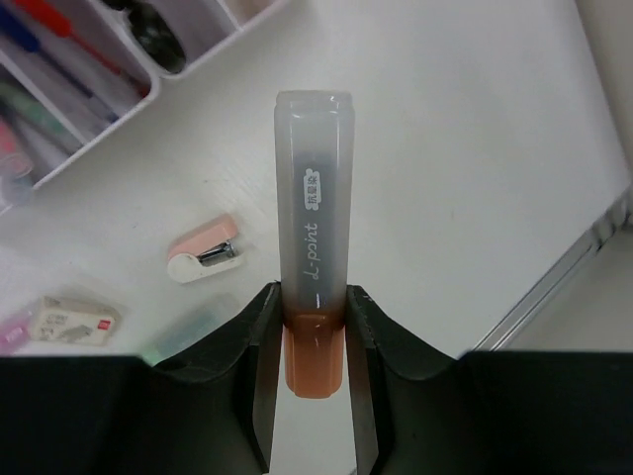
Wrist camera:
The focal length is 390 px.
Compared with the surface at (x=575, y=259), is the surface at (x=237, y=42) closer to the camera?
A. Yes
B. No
A
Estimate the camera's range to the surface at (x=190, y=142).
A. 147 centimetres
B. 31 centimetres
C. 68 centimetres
B
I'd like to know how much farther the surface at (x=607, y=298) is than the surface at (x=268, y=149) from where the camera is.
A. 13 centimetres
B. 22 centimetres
B
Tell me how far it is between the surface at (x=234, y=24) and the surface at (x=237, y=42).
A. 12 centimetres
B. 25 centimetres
A
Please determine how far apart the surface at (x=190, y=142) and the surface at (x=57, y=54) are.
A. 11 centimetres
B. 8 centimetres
A
